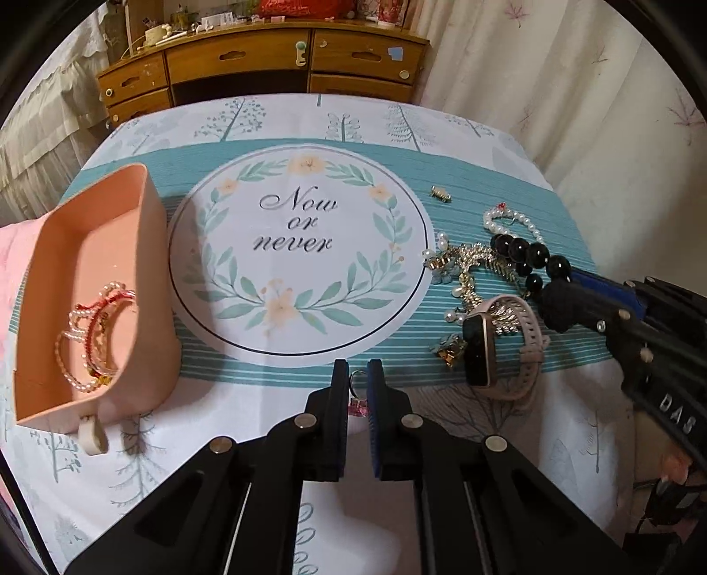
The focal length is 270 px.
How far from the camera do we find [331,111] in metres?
0.27

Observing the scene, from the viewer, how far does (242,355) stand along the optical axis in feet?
0.46

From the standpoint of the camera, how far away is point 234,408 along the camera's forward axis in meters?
0.13

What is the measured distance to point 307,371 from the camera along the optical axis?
0.466ft

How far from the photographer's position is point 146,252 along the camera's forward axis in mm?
120

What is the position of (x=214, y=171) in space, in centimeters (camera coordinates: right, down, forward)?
(-12.4, -11.5, 20.3)

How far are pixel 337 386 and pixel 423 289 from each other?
0.10 metres

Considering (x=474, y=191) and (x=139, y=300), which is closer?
(x=139, y=300)

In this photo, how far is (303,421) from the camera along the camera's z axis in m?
0.08

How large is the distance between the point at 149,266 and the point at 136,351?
0.187 feet

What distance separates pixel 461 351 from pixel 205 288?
0.532 feet

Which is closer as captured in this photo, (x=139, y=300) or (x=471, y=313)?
(x=139, y=300)

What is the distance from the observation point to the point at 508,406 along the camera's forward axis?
0.479 ft

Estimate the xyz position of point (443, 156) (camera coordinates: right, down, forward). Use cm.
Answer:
(10.0, -15.6, 25.7)

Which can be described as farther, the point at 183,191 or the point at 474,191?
the point at 474,191

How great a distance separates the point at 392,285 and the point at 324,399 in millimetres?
97

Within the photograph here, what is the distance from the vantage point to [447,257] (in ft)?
0.57

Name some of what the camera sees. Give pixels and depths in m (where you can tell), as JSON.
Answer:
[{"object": "pink box", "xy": [89, 265]}, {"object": "teal cloth", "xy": [508, 194], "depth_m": 0.247}, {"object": "small ring", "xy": [357, 400]}]
